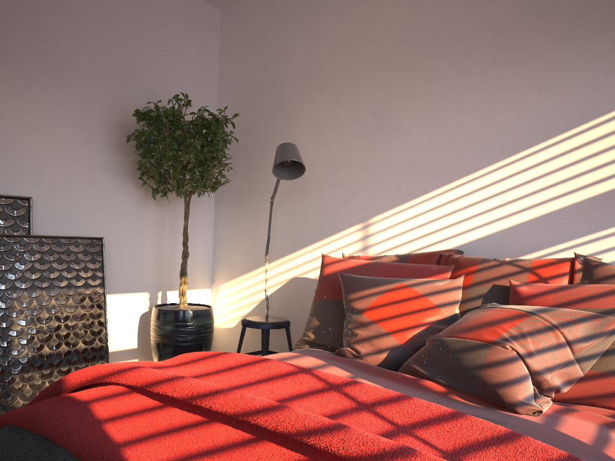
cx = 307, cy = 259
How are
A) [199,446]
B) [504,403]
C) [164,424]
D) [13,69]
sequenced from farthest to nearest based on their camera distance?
[13,69], [504,403], [164,424], [199,446]

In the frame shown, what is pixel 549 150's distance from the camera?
2735 mm

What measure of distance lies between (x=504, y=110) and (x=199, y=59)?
246cm

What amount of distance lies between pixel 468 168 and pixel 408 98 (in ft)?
1.99

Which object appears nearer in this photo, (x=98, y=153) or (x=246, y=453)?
(x=246, y=453)

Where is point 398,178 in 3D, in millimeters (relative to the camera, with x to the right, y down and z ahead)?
(565, -504, 3299)

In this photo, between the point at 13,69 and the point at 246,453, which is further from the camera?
the point at 13,69

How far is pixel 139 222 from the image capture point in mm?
3875

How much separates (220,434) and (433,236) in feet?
6.96

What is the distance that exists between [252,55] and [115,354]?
2.47 metres

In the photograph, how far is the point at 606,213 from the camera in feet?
8.43

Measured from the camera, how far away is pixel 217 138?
3525 mm

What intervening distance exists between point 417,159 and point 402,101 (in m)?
0.39

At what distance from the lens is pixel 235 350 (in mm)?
4251

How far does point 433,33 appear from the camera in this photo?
10.3 feet

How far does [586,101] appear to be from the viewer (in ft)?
8.61

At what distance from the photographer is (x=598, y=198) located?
259 centimetres

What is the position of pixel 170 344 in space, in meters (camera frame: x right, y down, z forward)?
(-0.92, 0.57, 3.57)

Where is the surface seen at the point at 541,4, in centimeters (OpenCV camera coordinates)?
(121, -133, 276)

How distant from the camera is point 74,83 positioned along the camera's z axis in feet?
11.3

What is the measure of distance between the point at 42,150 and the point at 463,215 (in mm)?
2596

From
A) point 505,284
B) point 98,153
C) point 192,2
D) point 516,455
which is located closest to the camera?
point 516,455

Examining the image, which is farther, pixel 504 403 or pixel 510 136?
pixel 510 136
